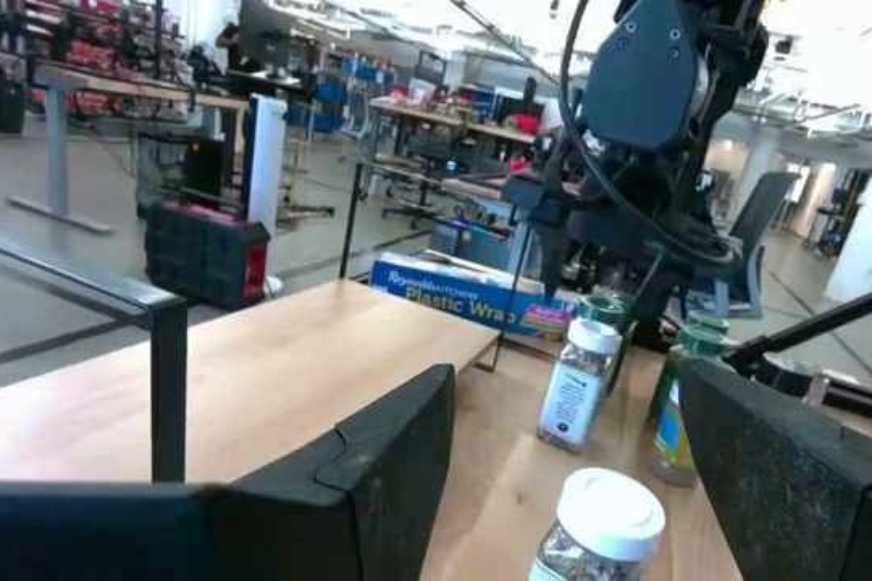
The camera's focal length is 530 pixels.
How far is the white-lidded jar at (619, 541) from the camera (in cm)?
22.0
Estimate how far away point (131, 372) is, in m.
0.339
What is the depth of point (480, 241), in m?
2.683
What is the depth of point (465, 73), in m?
4.600
